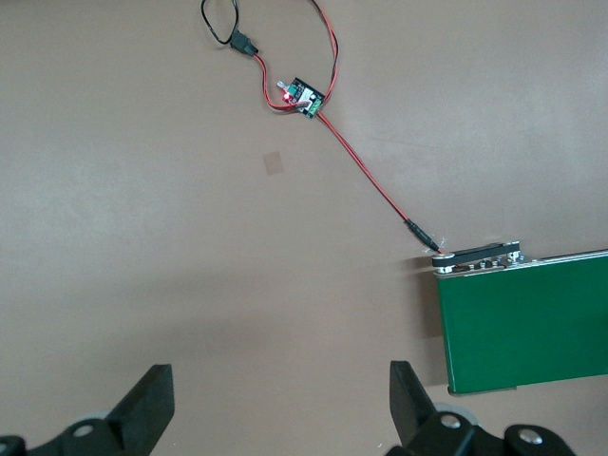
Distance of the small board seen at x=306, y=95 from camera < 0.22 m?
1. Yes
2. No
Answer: 2. No
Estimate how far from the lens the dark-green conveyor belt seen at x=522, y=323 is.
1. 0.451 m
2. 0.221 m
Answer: 1. 0.451 m
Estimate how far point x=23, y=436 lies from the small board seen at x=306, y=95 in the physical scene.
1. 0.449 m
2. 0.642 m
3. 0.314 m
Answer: 2. 0.642 m
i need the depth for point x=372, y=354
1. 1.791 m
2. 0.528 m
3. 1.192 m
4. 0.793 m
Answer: 2. 0.528 m
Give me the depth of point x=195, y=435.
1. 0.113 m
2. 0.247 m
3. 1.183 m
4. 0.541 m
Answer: 4. 0.541 m
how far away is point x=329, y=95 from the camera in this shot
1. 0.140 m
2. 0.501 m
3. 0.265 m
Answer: 2. 0.501 m
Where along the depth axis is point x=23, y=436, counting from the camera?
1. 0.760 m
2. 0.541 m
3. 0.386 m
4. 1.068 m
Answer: 2. 0.541 m
